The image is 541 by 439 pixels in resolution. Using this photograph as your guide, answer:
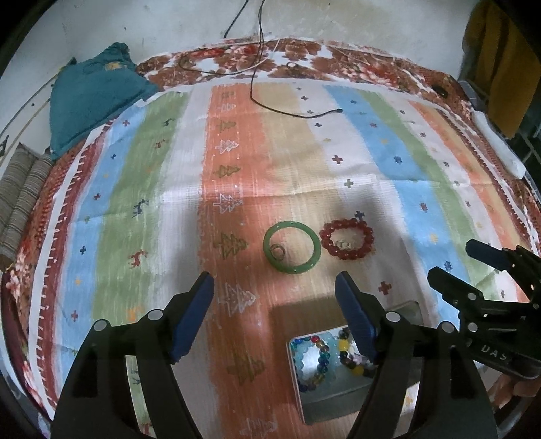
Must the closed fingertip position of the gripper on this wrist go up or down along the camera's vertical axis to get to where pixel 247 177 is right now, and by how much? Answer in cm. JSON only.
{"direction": "up", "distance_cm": 10.5}

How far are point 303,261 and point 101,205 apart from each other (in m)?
0.357

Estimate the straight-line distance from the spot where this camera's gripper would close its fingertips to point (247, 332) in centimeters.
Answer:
11.5

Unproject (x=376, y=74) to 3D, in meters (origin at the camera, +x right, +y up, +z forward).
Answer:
(0.408, 0.592, 0.593)

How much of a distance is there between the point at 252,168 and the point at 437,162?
0.439 meters

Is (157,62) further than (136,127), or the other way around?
(157,62)

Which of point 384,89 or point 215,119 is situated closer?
point 215,119

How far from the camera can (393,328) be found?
6.6 centimetres

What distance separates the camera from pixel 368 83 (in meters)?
0.562

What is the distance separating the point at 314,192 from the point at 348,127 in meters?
0.211

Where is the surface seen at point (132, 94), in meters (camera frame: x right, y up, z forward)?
(-0.434, 0.396, 0.435)

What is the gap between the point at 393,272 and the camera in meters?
0.247

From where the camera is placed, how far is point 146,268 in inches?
9.24

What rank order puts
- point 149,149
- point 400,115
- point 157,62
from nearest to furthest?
point 149,149 < point 400,115 < point 157,62

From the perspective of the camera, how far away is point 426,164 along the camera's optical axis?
1.190ft

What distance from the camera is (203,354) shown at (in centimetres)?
18.4

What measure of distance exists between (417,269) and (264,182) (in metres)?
0.267

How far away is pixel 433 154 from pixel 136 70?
3.533 feet

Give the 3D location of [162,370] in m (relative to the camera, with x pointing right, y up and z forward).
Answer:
(-0.036, -0.048, 0.047)

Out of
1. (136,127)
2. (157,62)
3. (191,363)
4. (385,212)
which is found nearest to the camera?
(191,363)

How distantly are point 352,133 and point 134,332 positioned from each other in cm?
45.8

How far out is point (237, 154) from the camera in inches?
13.38

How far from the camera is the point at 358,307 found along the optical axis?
0.277 ft

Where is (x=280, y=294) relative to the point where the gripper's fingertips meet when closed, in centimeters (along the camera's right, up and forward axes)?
(0.8, -4.8, 10.1)

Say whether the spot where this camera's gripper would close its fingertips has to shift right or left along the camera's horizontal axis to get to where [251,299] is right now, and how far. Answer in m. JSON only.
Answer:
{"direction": "left", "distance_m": 0.025}

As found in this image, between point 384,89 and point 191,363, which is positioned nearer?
point 191,363

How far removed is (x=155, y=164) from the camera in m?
0.323
